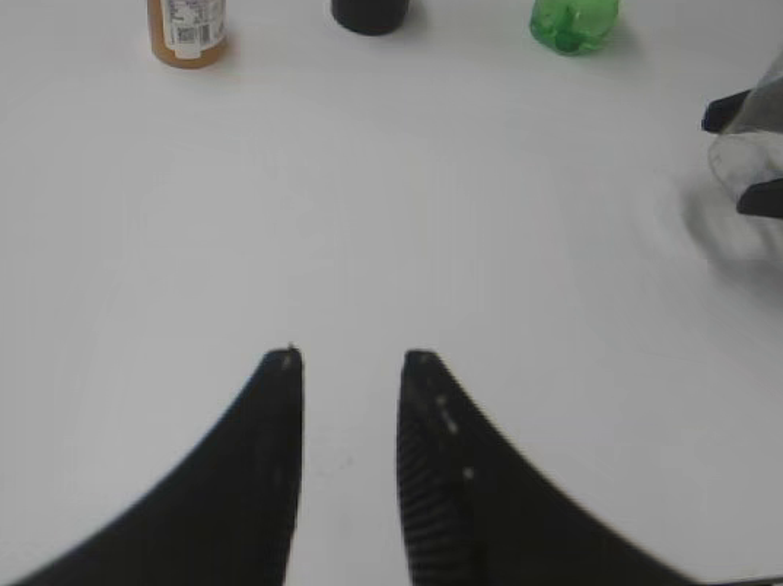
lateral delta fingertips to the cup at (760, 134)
Should be 20.7 centimeters right.
